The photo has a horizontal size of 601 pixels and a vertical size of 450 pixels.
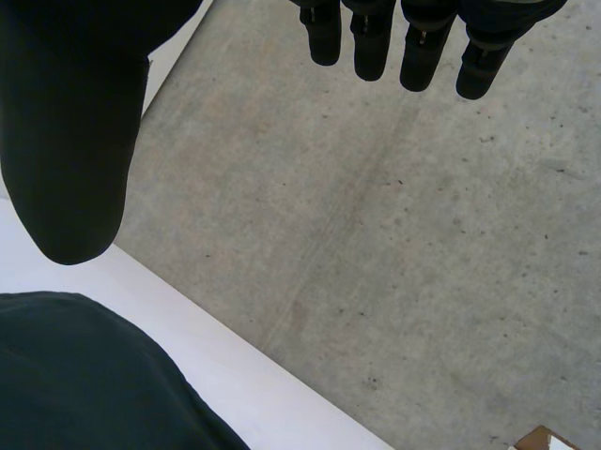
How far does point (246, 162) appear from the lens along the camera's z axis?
82.9cm

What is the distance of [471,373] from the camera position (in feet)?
2.03

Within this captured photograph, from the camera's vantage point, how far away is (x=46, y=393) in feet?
0.82

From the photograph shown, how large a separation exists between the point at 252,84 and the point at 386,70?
30.8 centimetres

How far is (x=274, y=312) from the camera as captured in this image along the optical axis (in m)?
0.74

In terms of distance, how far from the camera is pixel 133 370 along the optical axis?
1.030 feet

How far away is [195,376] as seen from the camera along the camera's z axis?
484 millimetres

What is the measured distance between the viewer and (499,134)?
0.69 meters

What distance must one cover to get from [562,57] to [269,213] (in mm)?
633

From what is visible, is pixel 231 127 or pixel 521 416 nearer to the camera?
pixel 521 416

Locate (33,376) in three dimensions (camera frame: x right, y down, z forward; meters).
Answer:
(-0.185, 0.109, 0.257)

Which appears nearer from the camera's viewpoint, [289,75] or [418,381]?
[418,381]

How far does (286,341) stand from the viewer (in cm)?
72.0

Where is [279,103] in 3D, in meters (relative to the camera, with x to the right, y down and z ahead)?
(-0.041, -0.268, 0.836)

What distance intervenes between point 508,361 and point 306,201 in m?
0.46

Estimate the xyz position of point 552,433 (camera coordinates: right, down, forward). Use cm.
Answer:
(35.0, 29.1, 50.3)

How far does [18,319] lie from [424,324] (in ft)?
1.92

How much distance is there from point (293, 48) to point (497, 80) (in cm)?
44.1

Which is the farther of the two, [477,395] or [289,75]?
[289,75]

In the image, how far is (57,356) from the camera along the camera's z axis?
0.938 ft

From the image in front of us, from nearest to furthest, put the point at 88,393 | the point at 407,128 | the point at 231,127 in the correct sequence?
1. the point at 88,393
2. the point at 407,128
3. the point at 231,127

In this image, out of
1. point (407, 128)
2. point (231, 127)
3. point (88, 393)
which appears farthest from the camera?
point (231, 127)

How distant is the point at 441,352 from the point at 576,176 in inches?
15.13
